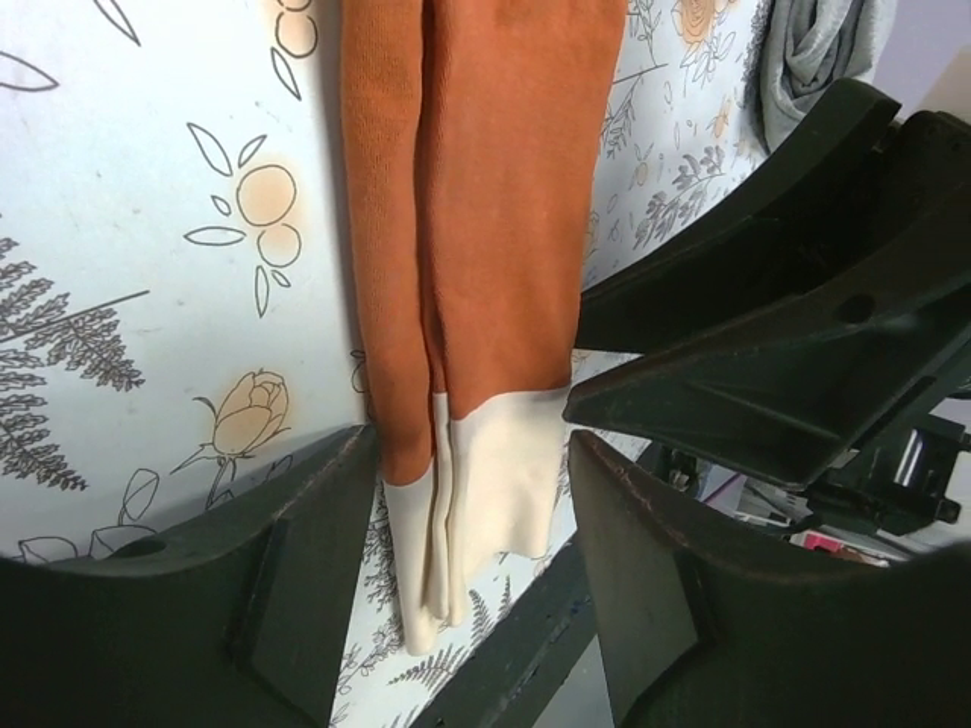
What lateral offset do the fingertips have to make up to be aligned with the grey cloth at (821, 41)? 17.2 cm to the right, approximately.
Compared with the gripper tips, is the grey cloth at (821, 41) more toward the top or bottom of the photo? The grey cloth at (821, 41) is nearer the top of the photo than the gripper tips.
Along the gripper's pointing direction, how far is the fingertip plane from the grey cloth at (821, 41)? The grey cloth at (821, 41): 22.9 cm.
